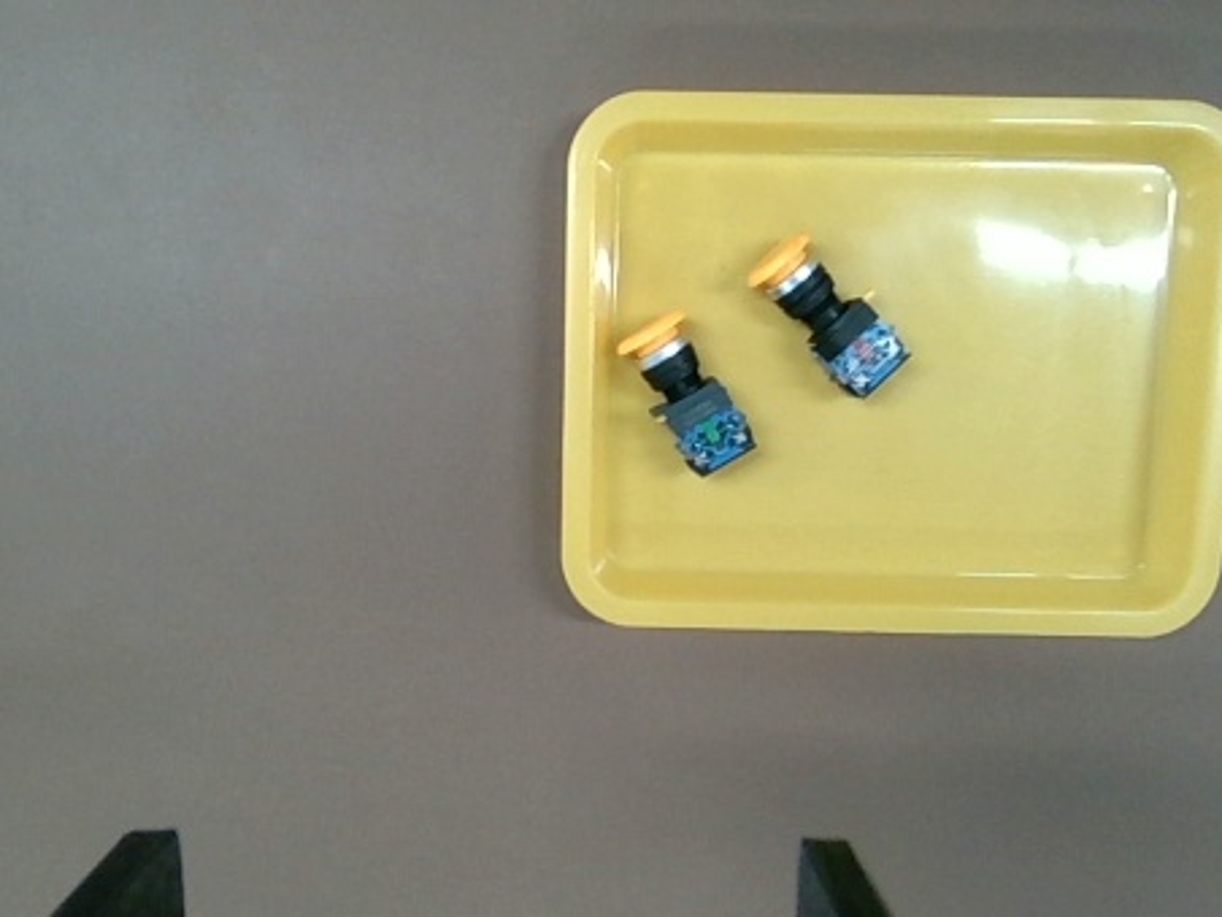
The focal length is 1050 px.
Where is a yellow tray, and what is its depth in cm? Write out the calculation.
Pixel: (1104, 558)
Edge pixels: (900, 630), (911, 94)
Size in the image = sqrt((911 - 900)**2 + (630 - 94)**2) = 536 px
Real size ~ 26.8 cm
Depth = focal length * real size / size in the image = 1050 * 26.8 / 536 = 52.5 cm
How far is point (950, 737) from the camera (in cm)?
56.6
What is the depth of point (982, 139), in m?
0.52
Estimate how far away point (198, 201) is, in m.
0.54
